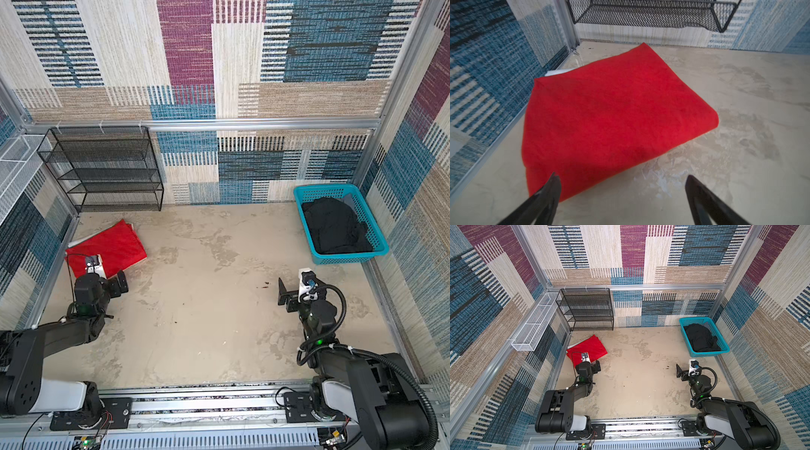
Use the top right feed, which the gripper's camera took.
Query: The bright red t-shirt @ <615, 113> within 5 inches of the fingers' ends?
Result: yep
